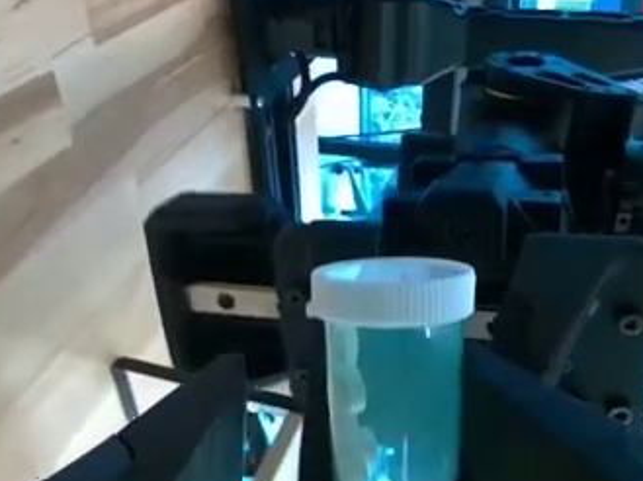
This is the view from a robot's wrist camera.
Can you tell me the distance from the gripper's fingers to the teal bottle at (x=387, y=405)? My estimate: 1.2 cm.
